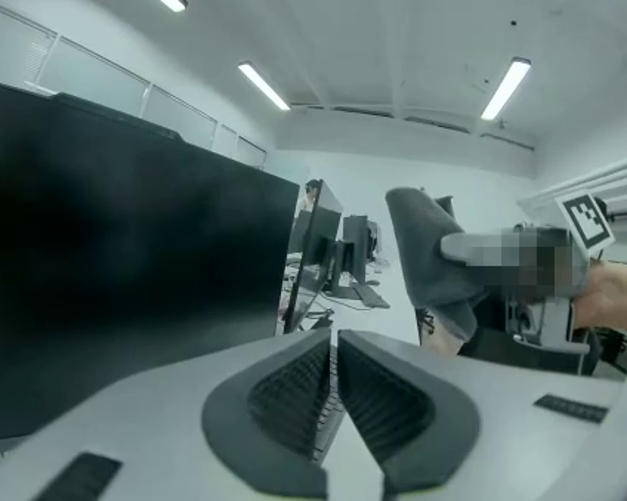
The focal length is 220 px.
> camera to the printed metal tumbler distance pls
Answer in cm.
Not found.
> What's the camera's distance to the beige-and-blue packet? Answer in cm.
Beige-and-blue packet not visible.
